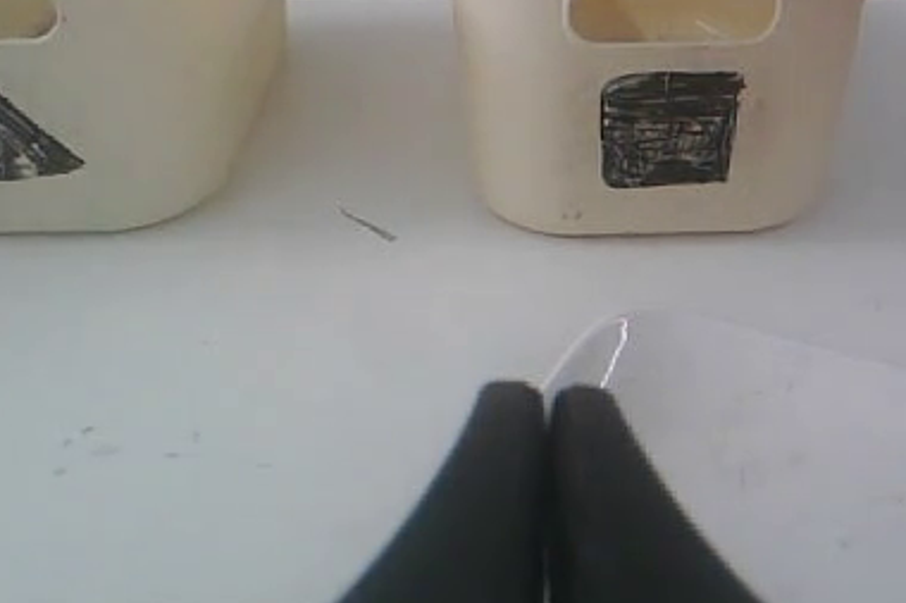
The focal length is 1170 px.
Horizontal centring check: should the circle bin at [656, 17] move left or right, with the camera held still? -> left
Picture the gripper moving 70 cm forward the way it points: would its fingertips end up past the circle bin at [656, 17]? -> yes
